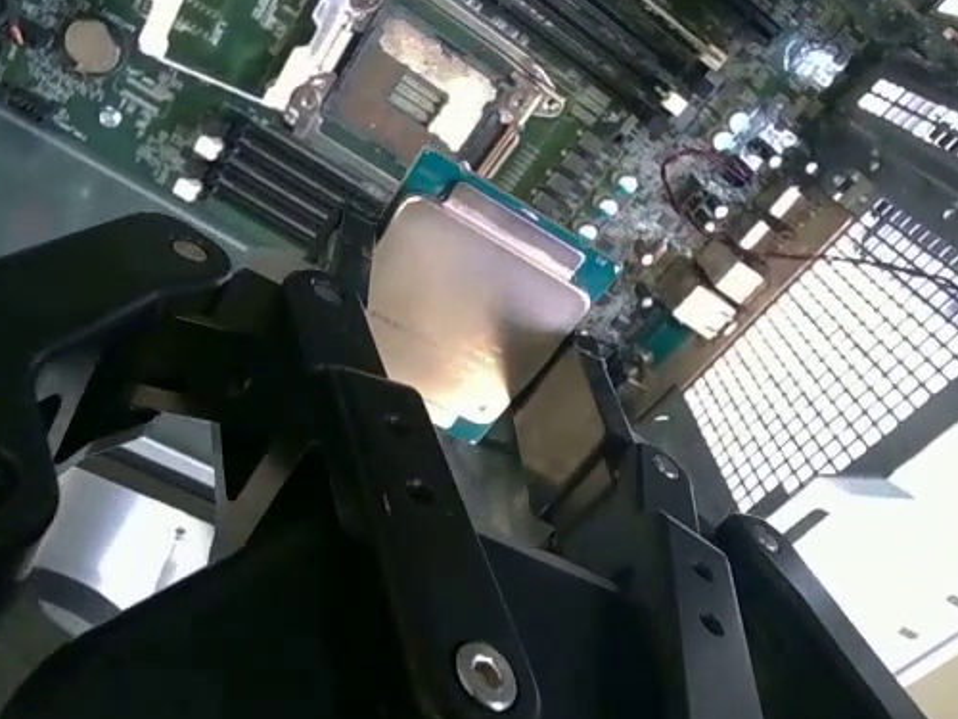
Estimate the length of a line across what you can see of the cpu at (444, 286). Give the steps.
Actual size ~ 4.1 cm
Opposite edges: (378, 239), (547, 359)
Size in the image = sqrt((547 - 378)**2 + (359 - 239)**2) = 207 px
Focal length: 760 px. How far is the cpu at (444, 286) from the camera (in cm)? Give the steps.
Distance from the camera = focal length * actual size / size in the image = 760 * 4.1 / 207 = 15.1 cm
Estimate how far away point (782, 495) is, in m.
0.257
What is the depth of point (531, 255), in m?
0.140
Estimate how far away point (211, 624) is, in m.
0.064
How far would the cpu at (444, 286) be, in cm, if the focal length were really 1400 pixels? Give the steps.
Distance from the camera = focal length * actual size / size in the image = 1400 * 4.1 / 207 = 27.7 cm
